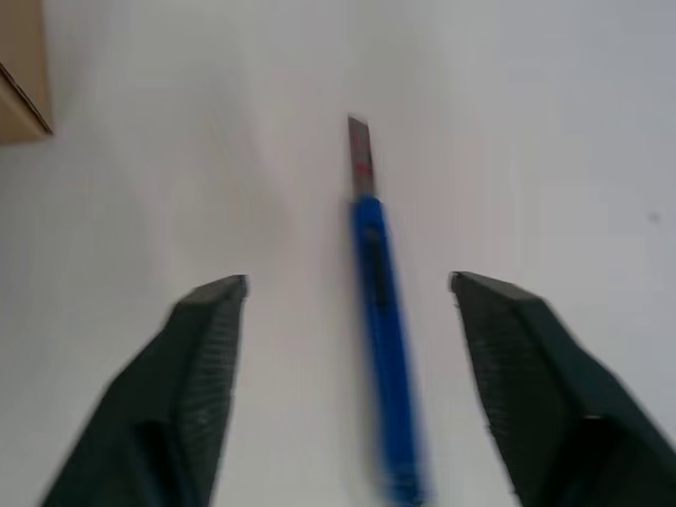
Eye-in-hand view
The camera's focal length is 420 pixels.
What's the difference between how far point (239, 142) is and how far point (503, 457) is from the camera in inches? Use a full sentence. Seen from the camera, point (239, 142) lies further off than point (503, 457) by about 4 inches.
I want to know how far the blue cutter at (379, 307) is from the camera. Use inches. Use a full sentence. The distance from the camera to the blue cutter at (379, 307) is 6 inches.
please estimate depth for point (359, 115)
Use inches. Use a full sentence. Point (359, 115) lies at roughly 8 inches from the camera.
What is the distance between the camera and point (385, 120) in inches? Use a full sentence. The depth of point (385, 120) is 8 inches.
